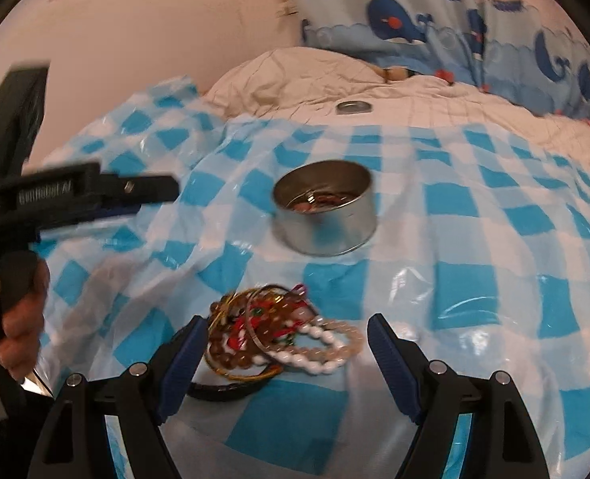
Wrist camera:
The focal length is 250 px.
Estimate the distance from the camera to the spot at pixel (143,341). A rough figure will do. Approx. 13 cm.
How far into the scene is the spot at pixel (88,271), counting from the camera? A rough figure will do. Approx. 21 cm.
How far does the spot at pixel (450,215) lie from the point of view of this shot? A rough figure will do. Approx. 18 cm.
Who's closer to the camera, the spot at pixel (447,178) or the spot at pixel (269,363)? The spot at pixel (269,363).
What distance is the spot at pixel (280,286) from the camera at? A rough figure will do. Approx. 18 cm.
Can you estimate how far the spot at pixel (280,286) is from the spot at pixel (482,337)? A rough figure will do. Approx. 15 cm.
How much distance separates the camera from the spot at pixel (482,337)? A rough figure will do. Approx. 11 cm.
